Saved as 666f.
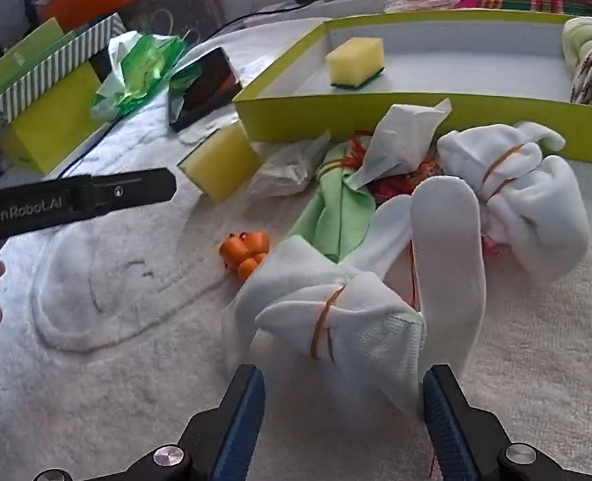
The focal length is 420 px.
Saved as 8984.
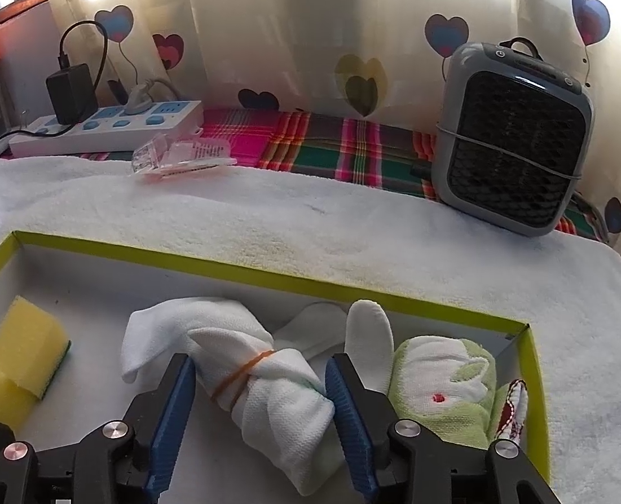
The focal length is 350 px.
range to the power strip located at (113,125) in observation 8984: 298 mm
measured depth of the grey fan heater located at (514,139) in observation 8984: 202 mm
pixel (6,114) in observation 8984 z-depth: 382 mm
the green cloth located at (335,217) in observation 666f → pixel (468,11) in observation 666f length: 225 mm
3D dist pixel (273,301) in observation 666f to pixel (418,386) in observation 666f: 59 mm
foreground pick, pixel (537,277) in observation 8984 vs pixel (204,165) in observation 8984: pixel (537,277) in observation 8984
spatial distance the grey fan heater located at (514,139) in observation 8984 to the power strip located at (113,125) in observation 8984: 356 mm
